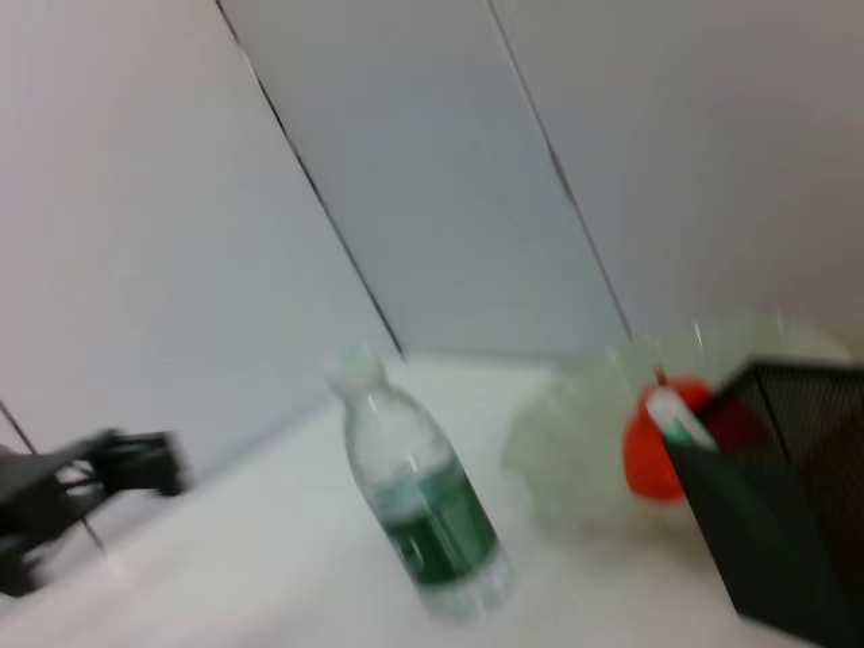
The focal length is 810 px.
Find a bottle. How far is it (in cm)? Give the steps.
Position in the image: (420, 512)
Opposite edges: (347, 362), (485, 611)
Span in pixels = √((485 - 347)² + (611 - 362)²) = 285 px
True span ≈ 17.3 cm
Distance = focal length × true span / span in pixels = 810 × 17.3 / 285 = 49.2 cm
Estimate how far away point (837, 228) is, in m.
0.492
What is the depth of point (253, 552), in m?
0.702
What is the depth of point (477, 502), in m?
0.488
